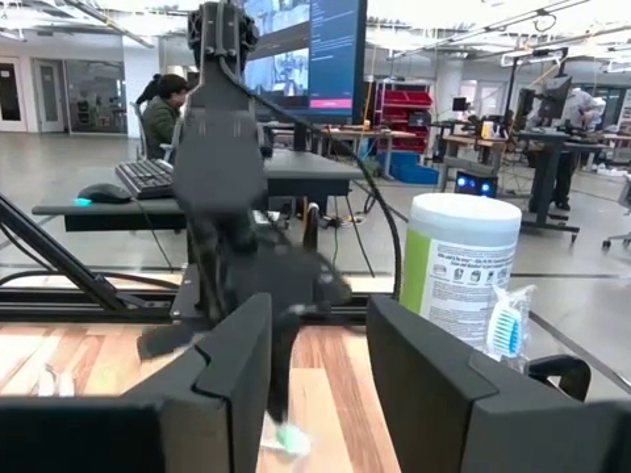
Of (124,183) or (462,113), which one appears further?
(462,113)

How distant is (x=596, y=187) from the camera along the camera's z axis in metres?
5.662

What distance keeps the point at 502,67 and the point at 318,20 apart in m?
5.246

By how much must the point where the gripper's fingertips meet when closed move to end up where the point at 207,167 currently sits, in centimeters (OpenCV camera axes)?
(-7.4, -6.5, 17.0)

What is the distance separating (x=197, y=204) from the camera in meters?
0.274

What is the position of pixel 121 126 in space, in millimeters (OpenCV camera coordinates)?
(-2342, -1326, 4927)

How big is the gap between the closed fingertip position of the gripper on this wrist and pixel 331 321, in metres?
0.523

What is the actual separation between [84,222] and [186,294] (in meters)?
0.426

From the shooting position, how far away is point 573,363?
512mm

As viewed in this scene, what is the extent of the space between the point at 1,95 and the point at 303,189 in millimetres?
5223

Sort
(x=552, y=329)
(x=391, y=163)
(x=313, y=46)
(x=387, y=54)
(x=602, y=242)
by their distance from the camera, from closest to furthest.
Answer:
(x=313, y=46) < (x=552, y=329) < (x=602, y=242) < (x=387, y=54) < (x=391, y=163)

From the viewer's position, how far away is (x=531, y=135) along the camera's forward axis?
398.8 centimetres

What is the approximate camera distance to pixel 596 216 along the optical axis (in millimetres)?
5013

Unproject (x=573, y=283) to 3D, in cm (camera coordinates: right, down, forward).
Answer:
(181.4, 32.9, 314.7)

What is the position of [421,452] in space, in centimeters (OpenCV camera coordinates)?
(1.8, 3.7, 7.5)

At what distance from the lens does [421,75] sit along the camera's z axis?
543.6cm

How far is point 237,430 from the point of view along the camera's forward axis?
6.3 cm

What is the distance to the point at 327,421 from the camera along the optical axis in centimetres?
42.8

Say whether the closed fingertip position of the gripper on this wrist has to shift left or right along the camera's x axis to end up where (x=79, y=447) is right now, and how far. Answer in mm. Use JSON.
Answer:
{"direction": "left", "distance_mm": 20}

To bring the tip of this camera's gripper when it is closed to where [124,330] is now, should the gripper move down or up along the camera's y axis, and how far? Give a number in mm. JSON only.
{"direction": "down", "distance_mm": 108}

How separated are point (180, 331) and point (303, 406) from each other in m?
0.197

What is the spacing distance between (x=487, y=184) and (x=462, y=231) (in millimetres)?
4481

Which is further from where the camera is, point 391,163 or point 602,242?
point 391,163

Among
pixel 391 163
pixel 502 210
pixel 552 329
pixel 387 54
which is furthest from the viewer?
pixel 391 163

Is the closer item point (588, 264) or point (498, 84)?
point (588, 264)

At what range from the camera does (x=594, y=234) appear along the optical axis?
436.0cm

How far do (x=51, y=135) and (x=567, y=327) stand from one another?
561.6 centimetres
